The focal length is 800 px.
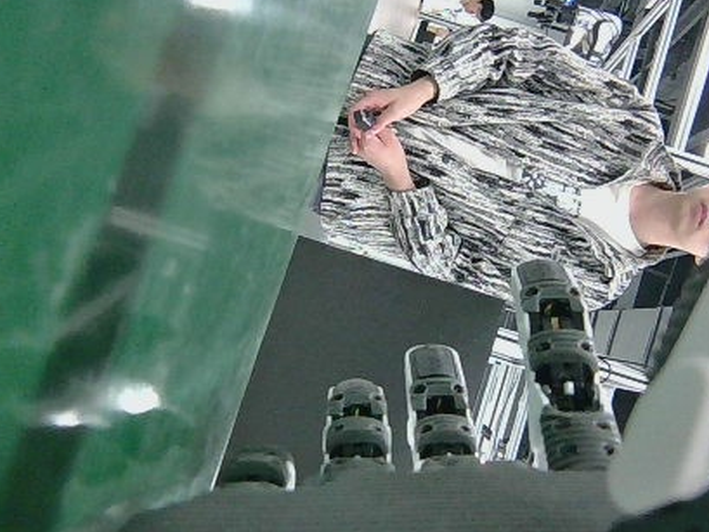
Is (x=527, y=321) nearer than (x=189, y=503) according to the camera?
No

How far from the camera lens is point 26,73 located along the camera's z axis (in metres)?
0.079

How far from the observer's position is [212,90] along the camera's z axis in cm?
13.5

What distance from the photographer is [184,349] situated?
0.157m

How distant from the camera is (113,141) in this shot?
98 mm

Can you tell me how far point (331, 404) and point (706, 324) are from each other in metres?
0.160

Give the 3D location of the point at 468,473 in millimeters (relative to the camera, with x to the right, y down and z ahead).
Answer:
(15, 28, 108)

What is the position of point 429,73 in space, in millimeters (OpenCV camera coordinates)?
(130, -336, 1400)

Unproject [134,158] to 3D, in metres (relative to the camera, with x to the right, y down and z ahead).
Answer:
(-0.029, -0.014, 0.106)

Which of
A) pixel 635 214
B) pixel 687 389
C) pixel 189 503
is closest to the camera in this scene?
pixel 687 389

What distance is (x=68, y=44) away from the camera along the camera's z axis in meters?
0.087

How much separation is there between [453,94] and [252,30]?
1.298 m

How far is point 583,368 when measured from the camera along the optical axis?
20.1cm

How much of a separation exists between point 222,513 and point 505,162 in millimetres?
1341

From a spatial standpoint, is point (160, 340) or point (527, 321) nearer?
point (160, 340)

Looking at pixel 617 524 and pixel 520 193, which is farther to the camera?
pixel 520 193

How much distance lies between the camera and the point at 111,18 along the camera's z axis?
0.095 meters

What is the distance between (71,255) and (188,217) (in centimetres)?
3.9

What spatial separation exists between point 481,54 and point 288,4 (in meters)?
1.297

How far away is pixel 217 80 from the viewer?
13.7 cm

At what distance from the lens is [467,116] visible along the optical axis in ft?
4.619

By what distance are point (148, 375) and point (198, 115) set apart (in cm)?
4.5

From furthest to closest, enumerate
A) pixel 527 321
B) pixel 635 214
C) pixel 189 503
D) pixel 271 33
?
pixel 635 214
pixel 527 321
pixel 271 33
pixel 189 503
